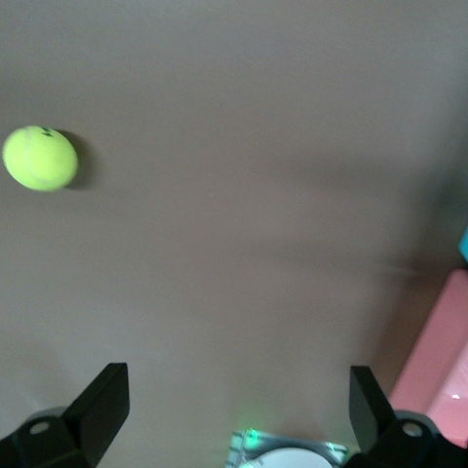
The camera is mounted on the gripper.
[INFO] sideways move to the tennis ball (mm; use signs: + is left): 212
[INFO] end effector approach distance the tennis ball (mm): 220
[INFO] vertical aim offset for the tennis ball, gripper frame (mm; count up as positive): 114
